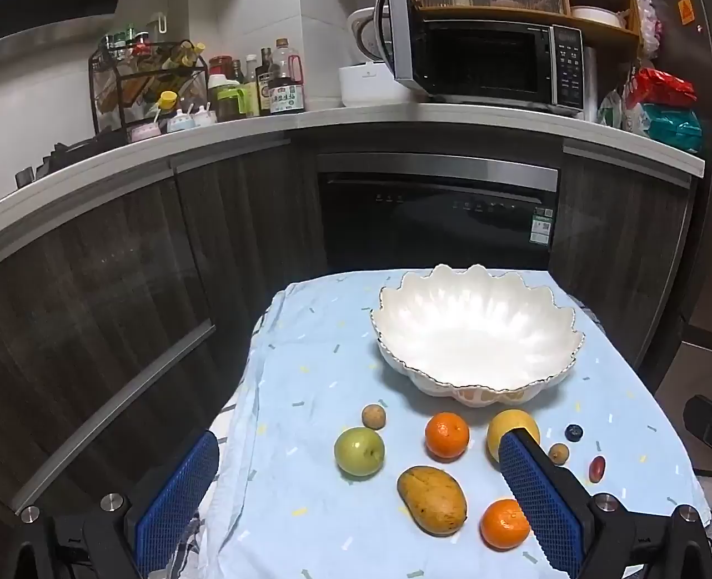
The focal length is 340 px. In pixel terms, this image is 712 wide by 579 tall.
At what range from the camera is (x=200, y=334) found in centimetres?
65.6

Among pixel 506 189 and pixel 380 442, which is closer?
pixel 380 442

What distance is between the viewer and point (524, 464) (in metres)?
0.080

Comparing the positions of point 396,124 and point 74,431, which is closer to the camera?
point 74,431

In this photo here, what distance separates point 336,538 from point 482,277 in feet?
1.431

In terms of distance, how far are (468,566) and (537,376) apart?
10.06 inches

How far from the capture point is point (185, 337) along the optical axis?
2.045 ft

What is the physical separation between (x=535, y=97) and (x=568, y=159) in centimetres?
27.7

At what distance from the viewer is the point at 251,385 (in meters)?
0.413

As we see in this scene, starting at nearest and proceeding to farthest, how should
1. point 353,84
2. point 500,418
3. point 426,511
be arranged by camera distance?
point 426,511 → point 500,418 → point 353,84

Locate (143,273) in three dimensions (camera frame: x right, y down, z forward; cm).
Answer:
(-36.9, -3.8, 51.4)

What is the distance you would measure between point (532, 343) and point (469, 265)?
1.228ft

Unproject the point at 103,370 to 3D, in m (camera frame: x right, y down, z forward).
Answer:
(-0.429, 0.122, 0.449)

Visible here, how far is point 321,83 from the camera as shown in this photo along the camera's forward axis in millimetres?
913

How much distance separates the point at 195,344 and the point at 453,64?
0.953 meters

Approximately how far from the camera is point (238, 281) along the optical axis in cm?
74.0

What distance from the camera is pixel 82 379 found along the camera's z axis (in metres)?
0.411

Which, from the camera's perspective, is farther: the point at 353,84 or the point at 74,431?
the point at 353,84

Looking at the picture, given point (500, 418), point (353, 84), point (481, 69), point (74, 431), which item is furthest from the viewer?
point (353, 84)

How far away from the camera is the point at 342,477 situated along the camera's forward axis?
0.970 ft

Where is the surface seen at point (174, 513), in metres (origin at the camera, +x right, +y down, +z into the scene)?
(-0.047, 0.056, 0.064)

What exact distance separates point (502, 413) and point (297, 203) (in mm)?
749

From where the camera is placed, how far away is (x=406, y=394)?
394mm
